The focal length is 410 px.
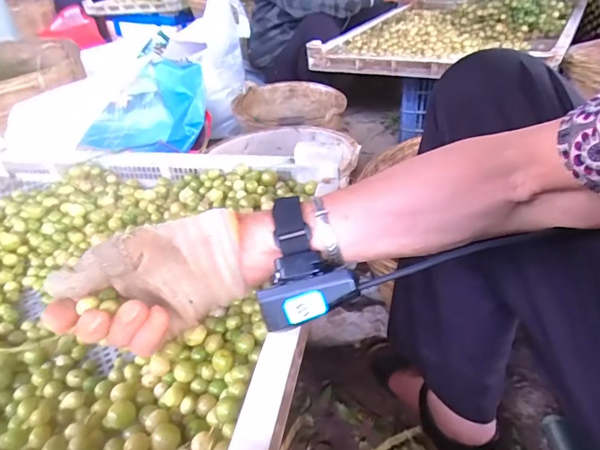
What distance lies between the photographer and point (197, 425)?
0.936 feet

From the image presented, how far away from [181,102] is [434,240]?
64.2cm

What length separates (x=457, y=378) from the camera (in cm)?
47.2

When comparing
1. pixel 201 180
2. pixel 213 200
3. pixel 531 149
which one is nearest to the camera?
pixel 531 149

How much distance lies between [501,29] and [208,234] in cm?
118.4

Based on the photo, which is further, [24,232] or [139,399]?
[24,232]

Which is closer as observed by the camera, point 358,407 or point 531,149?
point 531,149

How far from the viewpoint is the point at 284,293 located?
0.286m

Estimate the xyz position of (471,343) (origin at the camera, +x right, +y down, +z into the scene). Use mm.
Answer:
(189, 130, 456)

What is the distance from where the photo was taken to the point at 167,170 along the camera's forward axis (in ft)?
1.874

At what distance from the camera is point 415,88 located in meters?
1.152

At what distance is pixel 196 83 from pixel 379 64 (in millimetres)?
472

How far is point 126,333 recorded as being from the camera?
0.282 m

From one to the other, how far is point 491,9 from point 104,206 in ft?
3.851

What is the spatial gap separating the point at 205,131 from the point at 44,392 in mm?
580

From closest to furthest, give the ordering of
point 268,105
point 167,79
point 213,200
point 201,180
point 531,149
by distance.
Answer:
point 531,149 < point 213,200 < point 201,180 < point 167,79 < point 268,105

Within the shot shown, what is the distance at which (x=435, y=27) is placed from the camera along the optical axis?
1.188m

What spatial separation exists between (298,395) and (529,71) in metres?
0.510

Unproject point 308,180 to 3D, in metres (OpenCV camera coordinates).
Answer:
(0.011, -0.057, 0.532)

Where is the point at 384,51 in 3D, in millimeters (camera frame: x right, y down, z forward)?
(218, -450, 1075)

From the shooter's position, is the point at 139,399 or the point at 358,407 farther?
the point at 358,407

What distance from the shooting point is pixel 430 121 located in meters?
0.398

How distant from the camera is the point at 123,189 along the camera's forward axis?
0.542 metres
